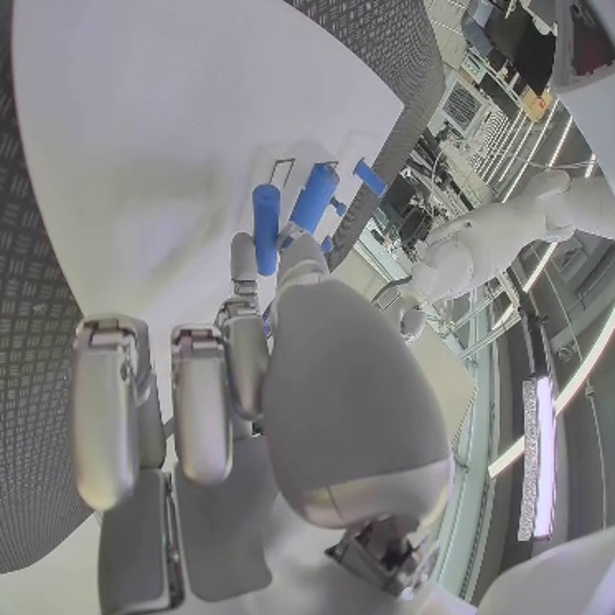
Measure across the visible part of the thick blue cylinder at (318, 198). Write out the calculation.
Actual size: about 2.2 cm
Endpoints: (302, 190), (329, 203)
Apparent size = sqrt((329 - 302)^2 + (203 - 190)^2) = 30 px
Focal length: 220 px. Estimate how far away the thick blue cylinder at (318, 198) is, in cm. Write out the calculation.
Distance from the camera = focal length * actual size / apparent size = 220 * 2.2 / 30 = 16.1 cm
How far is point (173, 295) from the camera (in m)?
0.14
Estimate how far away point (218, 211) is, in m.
0.13
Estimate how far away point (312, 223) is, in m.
0.17
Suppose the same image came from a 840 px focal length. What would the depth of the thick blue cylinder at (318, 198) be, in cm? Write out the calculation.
Distance from the camera = focal length * actual size / apparent size = 840 * 2.2 / 30 = 61.6 cm
